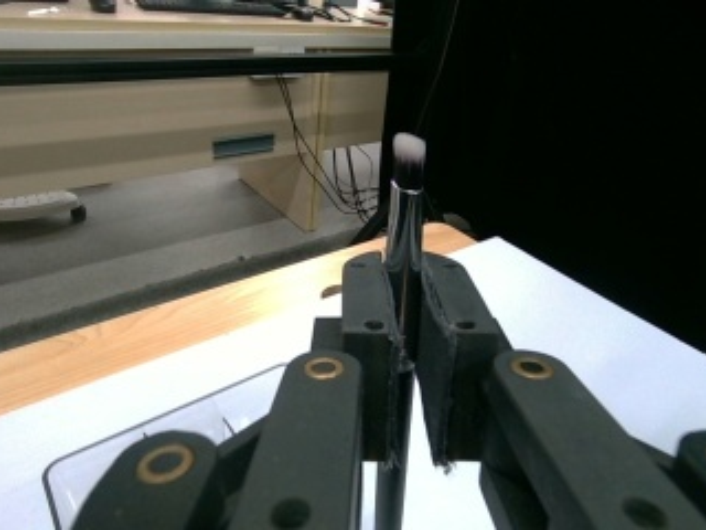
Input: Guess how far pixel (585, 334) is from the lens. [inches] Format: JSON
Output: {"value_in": 19.6}
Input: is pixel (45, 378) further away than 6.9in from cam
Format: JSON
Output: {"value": true}
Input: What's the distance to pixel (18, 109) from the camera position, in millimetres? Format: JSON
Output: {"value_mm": 1122}
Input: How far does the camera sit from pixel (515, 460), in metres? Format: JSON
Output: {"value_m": 0.068}
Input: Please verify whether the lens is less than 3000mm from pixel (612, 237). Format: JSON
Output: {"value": true}
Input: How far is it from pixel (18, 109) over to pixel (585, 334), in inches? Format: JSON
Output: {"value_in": 50.6}
